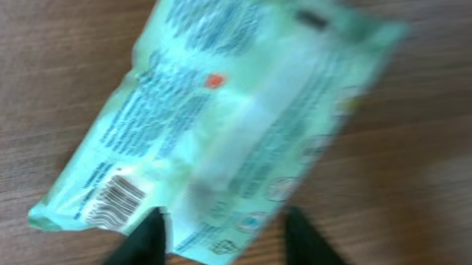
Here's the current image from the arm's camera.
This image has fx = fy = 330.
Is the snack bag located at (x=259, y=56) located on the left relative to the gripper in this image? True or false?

False

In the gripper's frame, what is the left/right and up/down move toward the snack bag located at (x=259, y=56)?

It's 11 millimeters right and 40 millimeters up in the gripper's frame.

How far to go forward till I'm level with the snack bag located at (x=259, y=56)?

About 32 millimeters along the axis.

